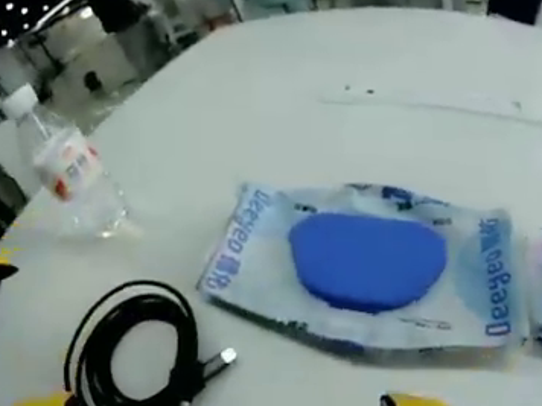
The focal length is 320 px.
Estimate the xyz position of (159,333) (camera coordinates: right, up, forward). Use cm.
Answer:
(-7.8, -9.1, 20.3)

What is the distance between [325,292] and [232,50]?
64.6 centimetres

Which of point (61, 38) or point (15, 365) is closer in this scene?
point (15, 365)

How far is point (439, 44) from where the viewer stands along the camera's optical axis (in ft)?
1.577

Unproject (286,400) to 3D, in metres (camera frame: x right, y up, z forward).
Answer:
(0.012, -0.107, 0.153)

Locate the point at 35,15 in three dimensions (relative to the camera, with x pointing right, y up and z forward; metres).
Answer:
(-3.196, 2.993, 3.208)

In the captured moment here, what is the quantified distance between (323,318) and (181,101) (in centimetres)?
45.9

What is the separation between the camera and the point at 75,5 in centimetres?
323.6

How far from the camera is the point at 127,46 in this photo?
3.001m

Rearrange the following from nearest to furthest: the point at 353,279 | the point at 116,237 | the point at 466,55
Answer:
the point at 353,279
the point at 116,237
the point at 466,55

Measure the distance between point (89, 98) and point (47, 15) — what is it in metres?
1.576

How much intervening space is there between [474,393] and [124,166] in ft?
1.454

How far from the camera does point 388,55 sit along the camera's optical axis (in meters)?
0.465

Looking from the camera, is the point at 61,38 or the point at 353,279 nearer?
the point at 353,279

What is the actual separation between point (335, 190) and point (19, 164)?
6.190 feet

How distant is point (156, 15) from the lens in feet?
8.679

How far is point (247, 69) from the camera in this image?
54.8cm

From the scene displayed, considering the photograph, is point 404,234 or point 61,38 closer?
point 404,234

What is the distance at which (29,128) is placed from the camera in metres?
0.216

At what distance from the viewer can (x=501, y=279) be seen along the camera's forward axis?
5.85 inches

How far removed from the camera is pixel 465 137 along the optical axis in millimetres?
280

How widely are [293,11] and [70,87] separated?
355.8cm

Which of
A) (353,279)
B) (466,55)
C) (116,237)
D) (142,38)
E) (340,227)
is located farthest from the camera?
(142,38)
